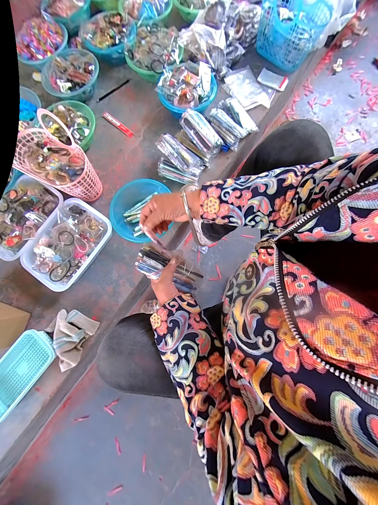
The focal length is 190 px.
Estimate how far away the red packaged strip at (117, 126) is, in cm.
79.2
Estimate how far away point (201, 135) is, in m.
0.674
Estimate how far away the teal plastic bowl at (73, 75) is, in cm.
80.8
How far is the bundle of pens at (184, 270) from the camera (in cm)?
42.1
